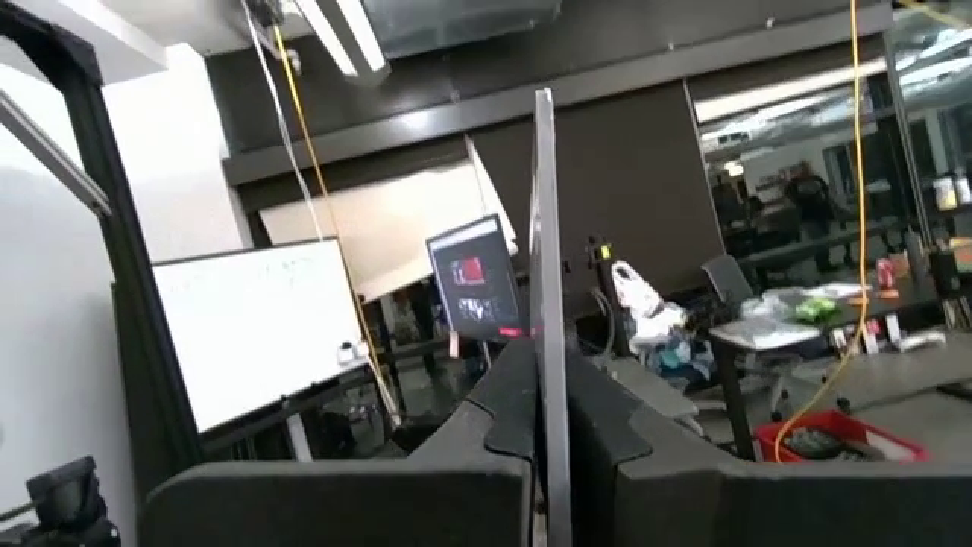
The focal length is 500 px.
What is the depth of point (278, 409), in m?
2.675
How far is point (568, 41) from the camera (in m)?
3.251
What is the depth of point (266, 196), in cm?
320.1
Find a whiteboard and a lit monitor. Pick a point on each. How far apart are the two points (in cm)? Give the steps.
Whiteboard: at (249, 342), depth ~ 249.4 cm
Lit monitor: at (474, 281), depth ~ 128.8 cm
Offset in the image plane ~ 123.6 cm
Depth offset = 249.4 - 128.8 = 120.6 cm
Total distance = sqrt(offset in the image plane**2 + depth offset**2) = sqrt(123.6**2 + 120.6**2) = 172.7 cm
